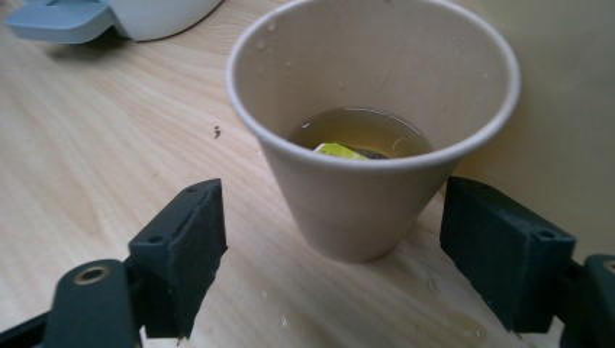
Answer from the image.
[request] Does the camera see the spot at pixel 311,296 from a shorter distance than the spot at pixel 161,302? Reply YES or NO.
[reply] NO.
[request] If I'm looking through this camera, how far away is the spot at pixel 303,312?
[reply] 4.9 inches.
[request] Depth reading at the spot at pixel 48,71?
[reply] 9.1 inches.
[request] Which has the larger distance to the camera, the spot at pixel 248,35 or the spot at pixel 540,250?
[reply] The spot at pixel 248,35.
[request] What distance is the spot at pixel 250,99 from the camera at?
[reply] 3.6 inches.
